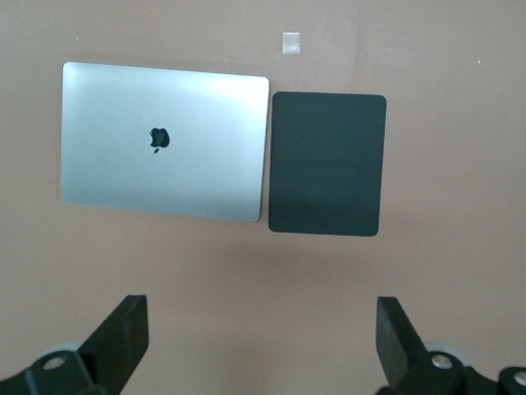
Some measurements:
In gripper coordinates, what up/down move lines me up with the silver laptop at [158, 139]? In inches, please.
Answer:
2.1 in up
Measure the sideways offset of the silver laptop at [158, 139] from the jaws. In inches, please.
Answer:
7.0 in to the left
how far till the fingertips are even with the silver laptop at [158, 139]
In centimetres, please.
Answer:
40.8 cm
